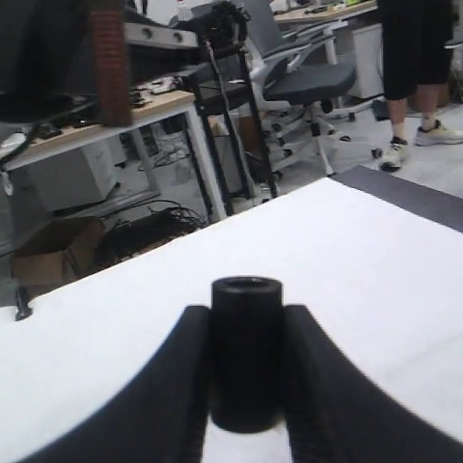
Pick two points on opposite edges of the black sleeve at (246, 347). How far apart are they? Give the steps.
True size ≈ 3.4 cm
Endpoints: (246, 276), (246, 433)
Size in pixels = 433 - 276 = 157 px
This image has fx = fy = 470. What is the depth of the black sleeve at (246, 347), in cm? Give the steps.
Depth = focal length * true size / size in pixels = 470 * 3.4 / 157 = 10.2 cm
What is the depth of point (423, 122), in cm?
261.5
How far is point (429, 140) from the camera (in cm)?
260.7
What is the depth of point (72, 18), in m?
0.14
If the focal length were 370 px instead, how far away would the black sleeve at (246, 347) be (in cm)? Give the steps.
Depth = focal length * true size / size in pixels = 370 * 3.4 / 157 = 8.0 cm
